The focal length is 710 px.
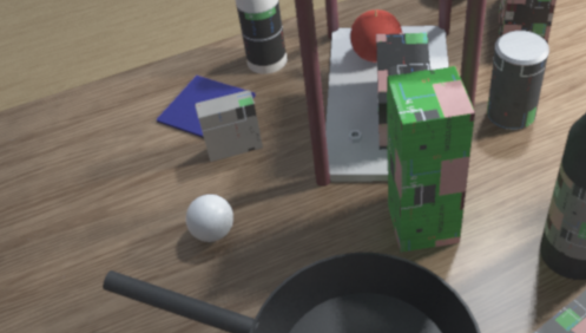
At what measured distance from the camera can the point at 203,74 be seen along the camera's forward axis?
1097 millimetres

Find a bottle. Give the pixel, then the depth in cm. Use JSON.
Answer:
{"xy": [259, 14], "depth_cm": 100.3}

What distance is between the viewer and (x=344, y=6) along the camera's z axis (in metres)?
1.179

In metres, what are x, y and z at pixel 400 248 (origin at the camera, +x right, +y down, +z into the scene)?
(0.127, 0.096, 0.838)

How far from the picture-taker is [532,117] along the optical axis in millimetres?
942

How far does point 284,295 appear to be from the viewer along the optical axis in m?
0.779

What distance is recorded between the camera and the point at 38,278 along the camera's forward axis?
0.874 m

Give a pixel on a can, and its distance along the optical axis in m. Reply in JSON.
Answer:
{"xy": [517, 79], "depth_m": 0.884}

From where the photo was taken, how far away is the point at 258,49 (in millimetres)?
1049

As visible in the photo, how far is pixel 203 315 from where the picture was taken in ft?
2.475

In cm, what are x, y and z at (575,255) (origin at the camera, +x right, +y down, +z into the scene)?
(30.6, 9.6, 76.2)

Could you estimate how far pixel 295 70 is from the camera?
3.551 feet

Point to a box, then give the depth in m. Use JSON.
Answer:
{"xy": [428, 156], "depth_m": 0.722}
